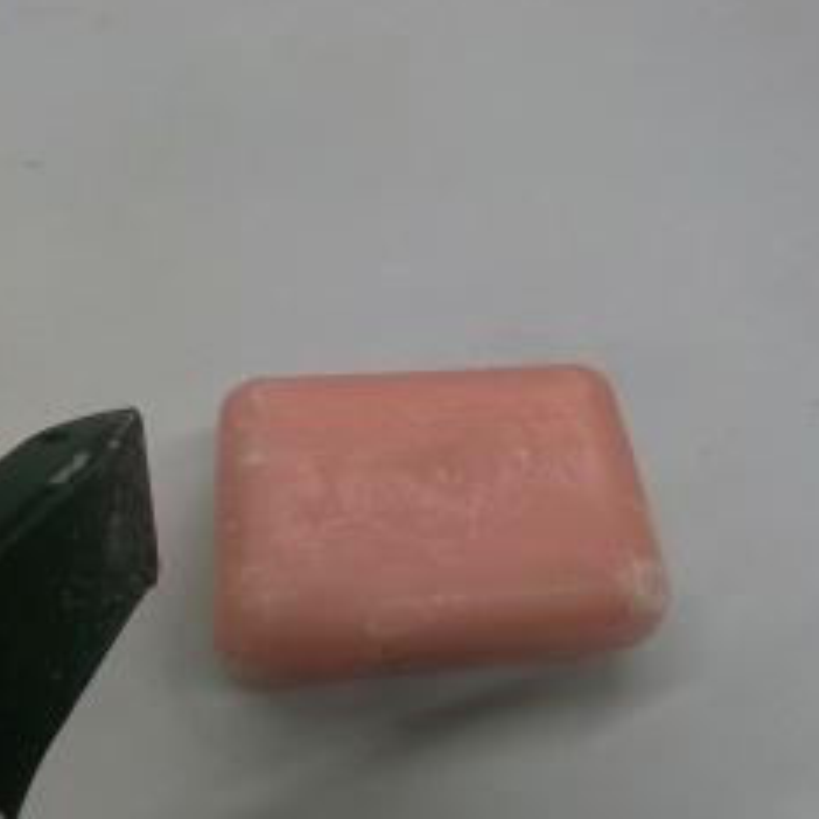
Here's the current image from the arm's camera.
Q: Does the pink soap bar stretch wider than 10 cm? True or false?
A: False.
Q: How far off is the pink soap bar from whoever took this picture?
A: Around 12.7 cm.
